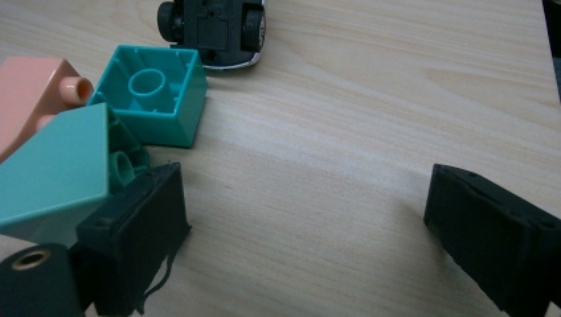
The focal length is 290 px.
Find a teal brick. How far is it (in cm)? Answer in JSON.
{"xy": [57, 176], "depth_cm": 7.4}
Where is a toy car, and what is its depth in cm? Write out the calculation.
Position in the image: (213, 29)
Opposite edges: (160, 35), (265, 35)
Apparent size = 265 - 160 = 105 px
Actual size ~ 4.5 cm
Depth = focal length * actual size / apparent size = 290 * 4.5 / 105 = 12.4 cm
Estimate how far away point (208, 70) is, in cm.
13.5
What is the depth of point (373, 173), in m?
0.109
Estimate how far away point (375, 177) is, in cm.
10.9
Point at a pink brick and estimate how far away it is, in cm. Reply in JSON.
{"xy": [29, 93], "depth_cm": 8.8}
